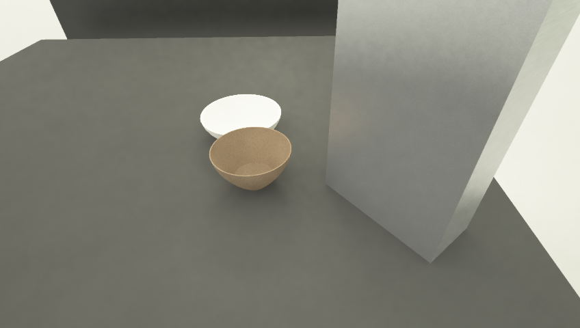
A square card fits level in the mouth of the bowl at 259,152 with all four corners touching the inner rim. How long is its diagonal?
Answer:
84 millimetres
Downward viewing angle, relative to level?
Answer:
40 deg
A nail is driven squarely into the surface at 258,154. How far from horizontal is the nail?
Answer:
36 deg
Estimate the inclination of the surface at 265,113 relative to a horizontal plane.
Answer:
44 deg
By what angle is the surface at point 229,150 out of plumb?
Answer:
29 deg
